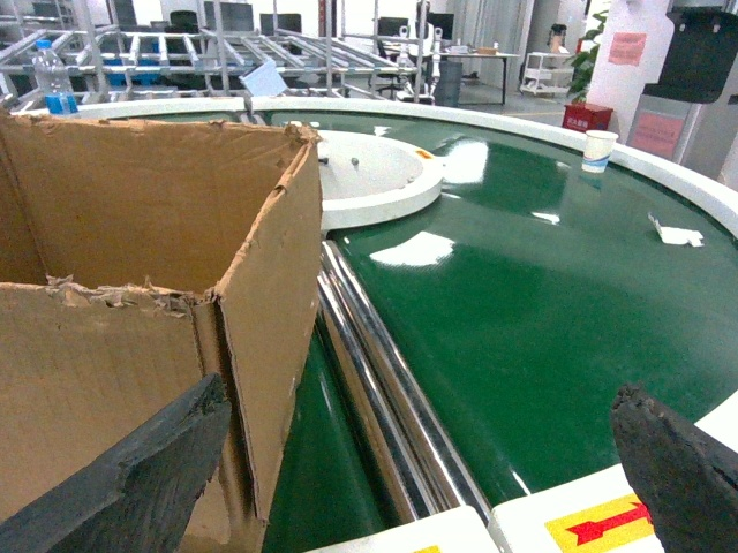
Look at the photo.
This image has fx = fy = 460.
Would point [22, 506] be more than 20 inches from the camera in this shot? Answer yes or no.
No.
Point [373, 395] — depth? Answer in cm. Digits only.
43.1
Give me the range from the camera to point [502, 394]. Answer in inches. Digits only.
17.7
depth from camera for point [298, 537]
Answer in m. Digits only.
0.301
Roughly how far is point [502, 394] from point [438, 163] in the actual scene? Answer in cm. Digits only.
62.7
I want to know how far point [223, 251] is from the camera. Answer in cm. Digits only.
49.9
